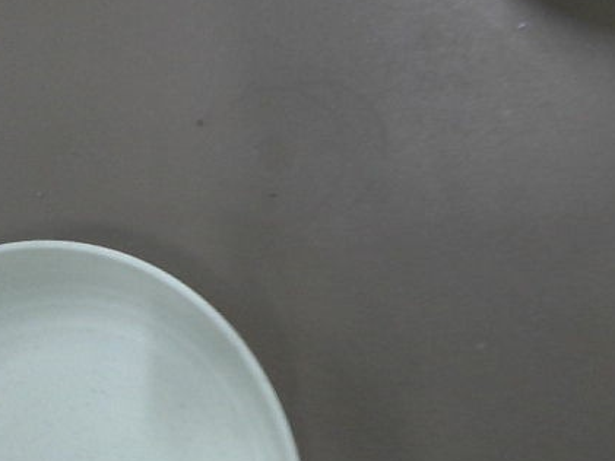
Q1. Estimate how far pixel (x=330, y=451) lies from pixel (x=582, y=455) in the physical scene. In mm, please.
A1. 82 mm

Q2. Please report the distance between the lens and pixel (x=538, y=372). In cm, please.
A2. 22.1 cm

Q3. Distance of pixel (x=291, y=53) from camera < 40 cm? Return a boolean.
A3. true

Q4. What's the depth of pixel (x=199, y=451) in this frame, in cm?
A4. 23.8 cm

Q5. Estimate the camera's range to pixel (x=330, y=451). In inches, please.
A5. 9.1 in

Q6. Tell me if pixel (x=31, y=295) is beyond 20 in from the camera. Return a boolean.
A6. false

